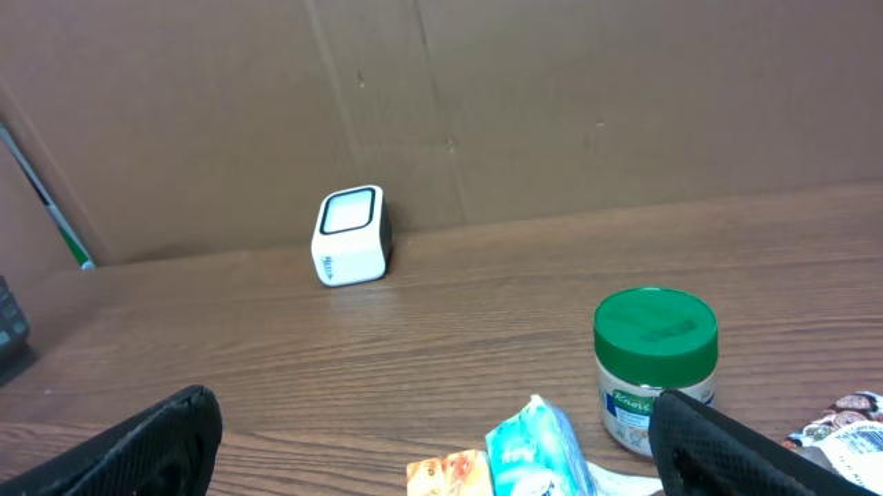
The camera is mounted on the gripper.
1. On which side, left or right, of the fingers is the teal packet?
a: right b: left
a
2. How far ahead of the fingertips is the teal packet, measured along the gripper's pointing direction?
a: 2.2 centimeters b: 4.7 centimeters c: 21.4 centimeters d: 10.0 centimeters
d
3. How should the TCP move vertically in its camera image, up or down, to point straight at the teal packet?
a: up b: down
b
